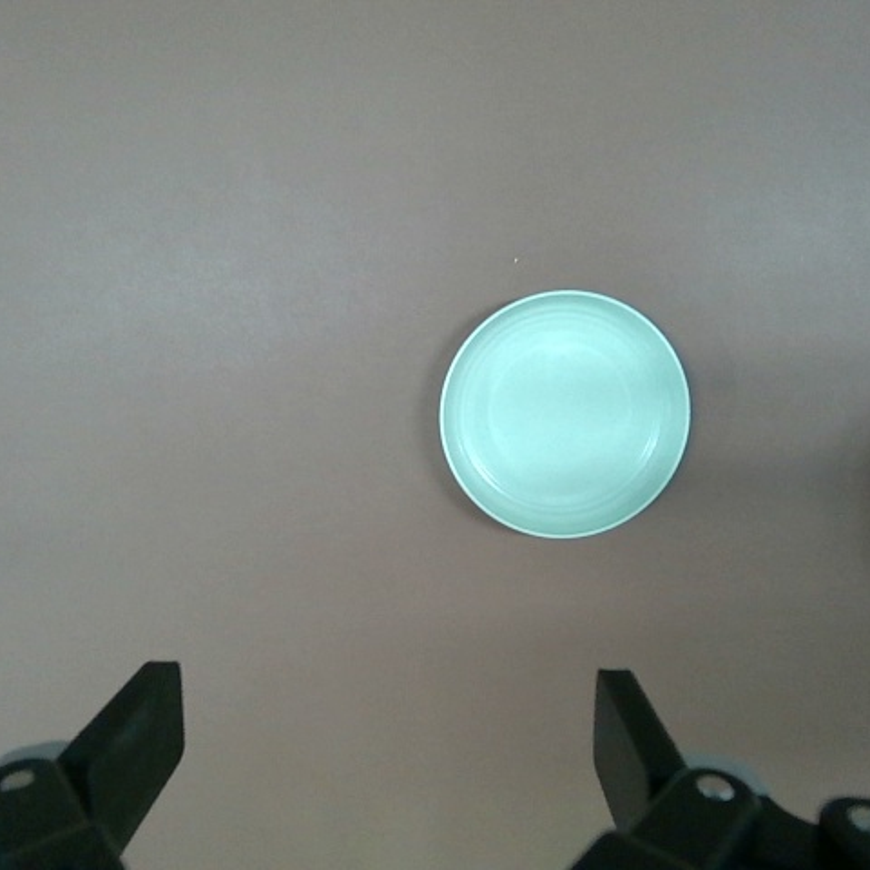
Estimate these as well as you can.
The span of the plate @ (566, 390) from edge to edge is 185 mm.
